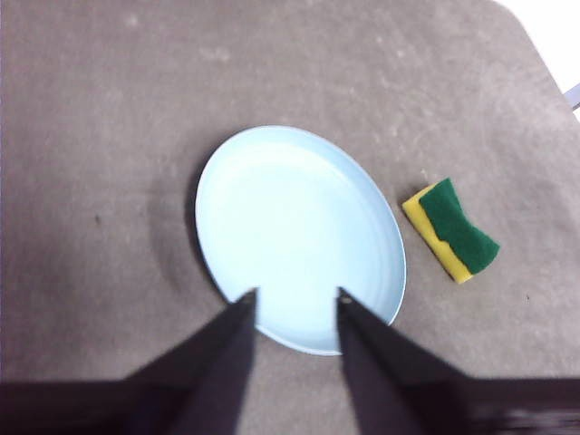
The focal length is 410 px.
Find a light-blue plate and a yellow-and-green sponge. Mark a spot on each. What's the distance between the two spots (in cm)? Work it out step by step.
Light-blue plate: pixel (294, 222), depth ≈ 36.2 cm
Yellow-and-green sponge: pixel (464, 249), depth ≈ 43.7 cm
Offset across the image ≈ 18.2 cm
Depth offset = 43.7 − 36.2 = 7.5 cm
Distance = √(offset across the image² + depth offset²) = √(18.2² + 7.5²) = 19.7 cm
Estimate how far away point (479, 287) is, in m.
0.474
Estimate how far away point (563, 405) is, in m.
0.053
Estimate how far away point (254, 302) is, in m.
0.123
